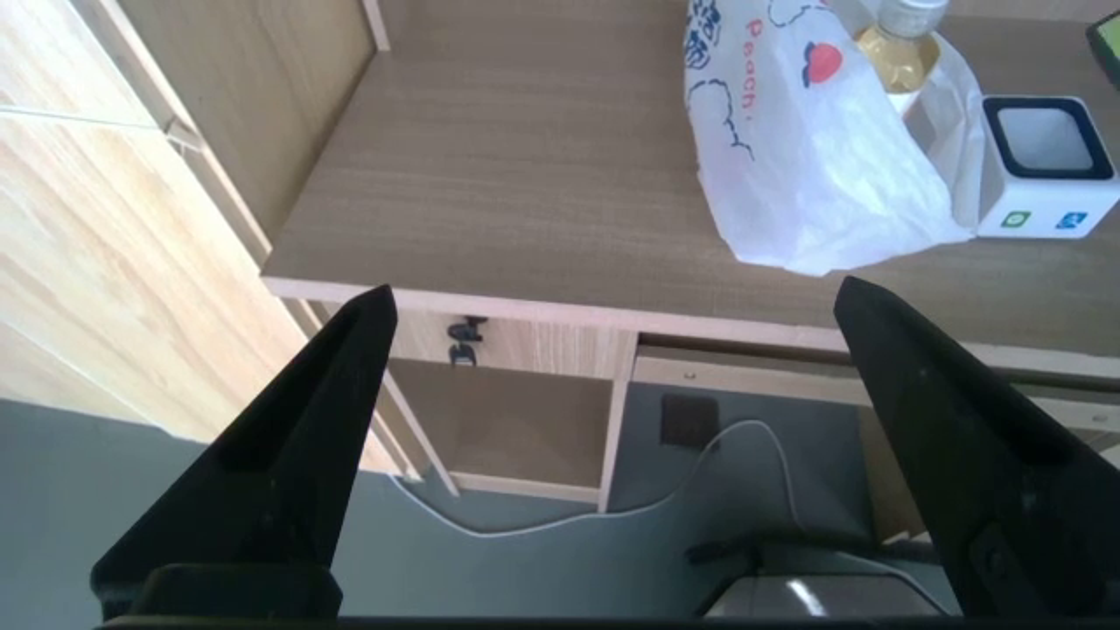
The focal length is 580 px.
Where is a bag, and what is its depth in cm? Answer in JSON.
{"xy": [830, 193], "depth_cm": 39.4}
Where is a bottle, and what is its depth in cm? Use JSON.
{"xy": [896, 42], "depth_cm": 39.5}
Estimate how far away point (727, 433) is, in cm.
116.0
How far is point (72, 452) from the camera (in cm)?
117.5
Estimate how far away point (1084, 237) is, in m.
0.500
